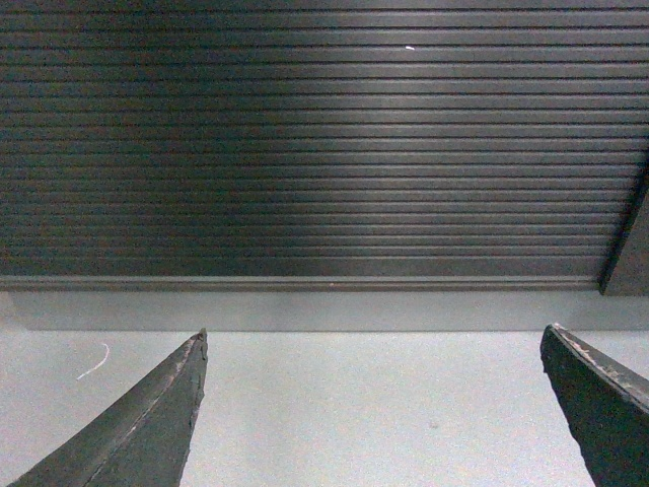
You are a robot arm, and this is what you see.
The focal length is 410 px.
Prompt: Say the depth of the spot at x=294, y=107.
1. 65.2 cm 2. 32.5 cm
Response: 1

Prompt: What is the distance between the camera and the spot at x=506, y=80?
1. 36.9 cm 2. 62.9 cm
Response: 2

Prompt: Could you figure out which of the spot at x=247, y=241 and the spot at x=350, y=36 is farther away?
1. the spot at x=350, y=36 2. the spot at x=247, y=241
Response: 2

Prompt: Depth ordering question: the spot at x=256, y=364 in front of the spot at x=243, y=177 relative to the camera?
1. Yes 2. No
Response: 2

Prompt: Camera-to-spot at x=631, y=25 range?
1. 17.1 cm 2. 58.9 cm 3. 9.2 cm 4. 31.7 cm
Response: 2

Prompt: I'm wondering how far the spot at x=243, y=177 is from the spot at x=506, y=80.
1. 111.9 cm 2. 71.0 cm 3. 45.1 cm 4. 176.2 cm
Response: 3

